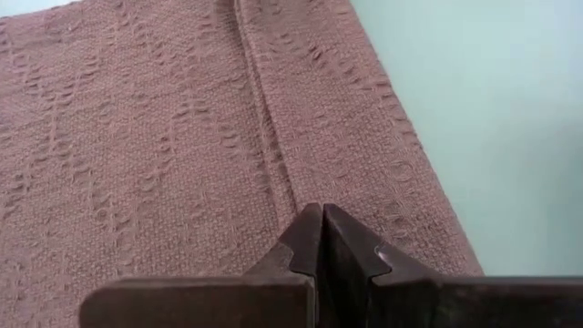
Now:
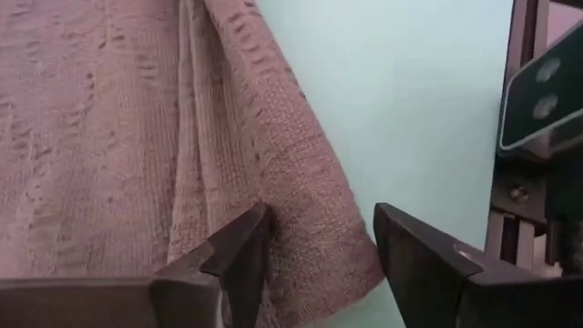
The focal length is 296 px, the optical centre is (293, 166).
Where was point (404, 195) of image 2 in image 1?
[523, 248]
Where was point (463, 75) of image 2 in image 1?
[569, 103]
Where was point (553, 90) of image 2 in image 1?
out of view
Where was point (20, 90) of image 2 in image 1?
[119, 155]
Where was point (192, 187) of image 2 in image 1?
hidden
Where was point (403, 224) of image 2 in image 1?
on the gripper
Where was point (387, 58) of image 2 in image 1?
[479, 91]
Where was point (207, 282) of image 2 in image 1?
on the gripper
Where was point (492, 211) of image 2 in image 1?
out of view
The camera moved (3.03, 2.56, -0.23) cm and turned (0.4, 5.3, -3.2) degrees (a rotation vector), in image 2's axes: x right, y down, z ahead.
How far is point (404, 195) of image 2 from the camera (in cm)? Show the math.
Match in image 1: (523, 248)
Lens distortion: small
Without the rotation = (523, 248) rotated by (-0.4, -5.3, 3.2) degrees = (478, 256)
Shift in x = 478 - 404 = 74 px
Pixels from centre = 478 - 293 = 185 px
Depth = (focal length * move right - pixels from centre * move ahead) / shift = (296 * 3.03 - 185 * (-0.23)) / 74 = (896.88 - (-42.55)) / 74 = 939.43 / 74 = 12.7 cm
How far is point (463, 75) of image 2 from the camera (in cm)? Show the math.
Match in image 1: (569, 103)
Lens distortion: small
Without the rotation = (569, 103) rotated by (-0.4, -5.3, 3.2) degrees = (524, 123)
Shift in x = 524 - 463 = 61 px
Pixels from centre = 524 - 293 = 231 px
Depth = (focal length * move right - pixels from centre * move ahead) / shift = (296 * 3.03 - 231 * (-0.23)) / 61 = (896.88 - (-53.13)) / 61 = 950.01 / 61 = 15.6 cm
